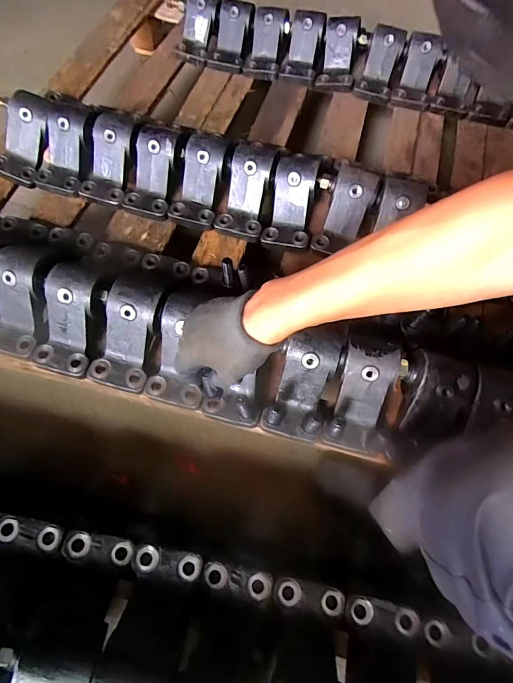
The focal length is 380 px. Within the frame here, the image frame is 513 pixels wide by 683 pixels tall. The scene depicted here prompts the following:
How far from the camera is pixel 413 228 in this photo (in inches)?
11.93

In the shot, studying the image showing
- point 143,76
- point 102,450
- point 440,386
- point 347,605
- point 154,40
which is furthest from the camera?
point 154,40

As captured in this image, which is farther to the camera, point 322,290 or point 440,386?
point 440,386

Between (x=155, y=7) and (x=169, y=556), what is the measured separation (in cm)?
118.2

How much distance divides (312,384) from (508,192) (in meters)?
0.30

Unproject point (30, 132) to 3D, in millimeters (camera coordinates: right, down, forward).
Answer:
(-389, -361, 659)

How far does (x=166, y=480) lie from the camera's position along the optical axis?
0.60m

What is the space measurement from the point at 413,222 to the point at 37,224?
59.4cm

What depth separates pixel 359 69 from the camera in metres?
0.87

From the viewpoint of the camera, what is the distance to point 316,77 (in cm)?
84.1

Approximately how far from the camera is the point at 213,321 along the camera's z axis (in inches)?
15.69

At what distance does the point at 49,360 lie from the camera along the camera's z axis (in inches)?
21.09

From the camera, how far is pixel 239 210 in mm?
656

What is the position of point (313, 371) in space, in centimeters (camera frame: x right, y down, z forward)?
(7.5, 3.9, 49.7)

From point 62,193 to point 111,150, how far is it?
0.382 ft

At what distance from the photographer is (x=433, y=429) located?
1.497 feet

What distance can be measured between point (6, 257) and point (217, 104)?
547mm

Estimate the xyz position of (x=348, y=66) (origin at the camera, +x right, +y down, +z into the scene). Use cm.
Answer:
(20.5, -61.1, 84.8)

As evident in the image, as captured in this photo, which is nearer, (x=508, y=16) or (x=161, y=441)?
(x=508, y=16)

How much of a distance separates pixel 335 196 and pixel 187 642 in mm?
635

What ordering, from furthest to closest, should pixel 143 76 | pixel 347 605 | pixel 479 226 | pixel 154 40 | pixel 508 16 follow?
pixel 154 40 → pixel 143 76 → pixel 347 605 → pixel 479 226 → pixel 508 16

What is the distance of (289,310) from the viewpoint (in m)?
0.35

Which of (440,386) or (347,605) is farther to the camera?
(440,386)
